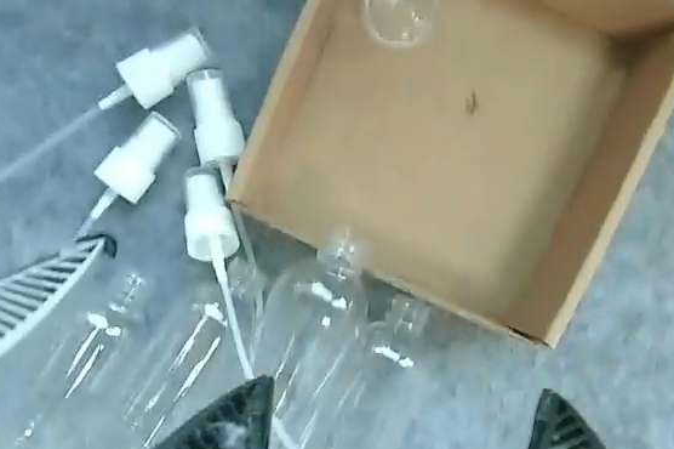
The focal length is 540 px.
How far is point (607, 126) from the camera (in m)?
0.258
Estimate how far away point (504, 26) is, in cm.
26.0
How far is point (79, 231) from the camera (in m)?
0.270
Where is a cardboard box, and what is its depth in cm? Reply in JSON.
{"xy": [473, 182], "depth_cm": 26.4}
